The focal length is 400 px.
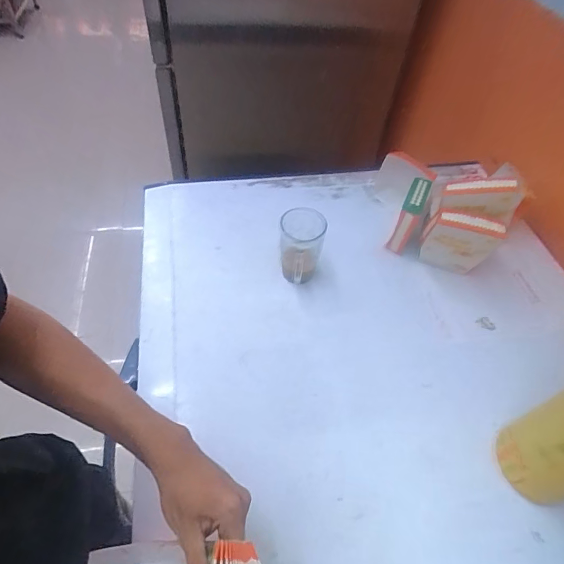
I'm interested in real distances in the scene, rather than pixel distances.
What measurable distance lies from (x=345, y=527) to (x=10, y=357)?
0.435 meters

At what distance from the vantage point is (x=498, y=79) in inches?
39.98

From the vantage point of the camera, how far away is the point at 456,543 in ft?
1.640

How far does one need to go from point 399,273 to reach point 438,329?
5.00 inches

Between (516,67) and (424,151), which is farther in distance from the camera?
(424,151)

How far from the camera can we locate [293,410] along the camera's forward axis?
585 millimetres

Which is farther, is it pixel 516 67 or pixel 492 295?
pixel 516 67

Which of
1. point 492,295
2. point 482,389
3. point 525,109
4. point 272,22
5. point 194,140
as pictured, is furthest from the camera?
point 194,140

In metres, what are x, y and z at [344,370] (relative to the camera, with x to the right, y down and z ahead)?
(0.100, 0.140, 0.630)

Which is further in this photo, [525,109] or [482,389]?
[525,109]

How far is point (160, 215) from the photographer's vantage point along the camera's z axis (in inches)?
32.37

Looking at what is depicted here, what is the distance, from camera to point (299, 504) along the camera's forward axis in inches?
20.18

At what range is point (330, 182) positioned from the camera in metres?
0.927

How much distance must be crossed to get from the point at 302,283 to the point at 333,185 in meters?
0.315

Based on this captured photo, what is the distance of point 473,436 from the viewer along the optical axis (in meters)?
0.592

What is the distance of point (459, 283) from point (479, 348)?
0.424ft

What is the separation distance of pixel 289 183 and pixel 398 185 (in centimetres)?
24.2

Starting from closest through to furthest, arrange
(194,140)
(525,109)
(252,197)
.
(252,197) < (525,109) < (194,140)

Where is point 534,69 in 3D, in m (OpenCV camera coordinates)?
(0.575, -0.484, 0.909)

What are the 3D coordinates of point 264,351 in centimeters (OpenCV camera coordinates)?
(-2.8, 11.1, 63.8)

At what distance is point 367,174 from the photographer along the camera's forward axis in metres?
0.942

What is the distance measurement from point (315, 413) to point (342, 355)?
0.106 metres

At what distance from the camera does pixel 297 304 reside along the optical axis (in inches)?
27.46
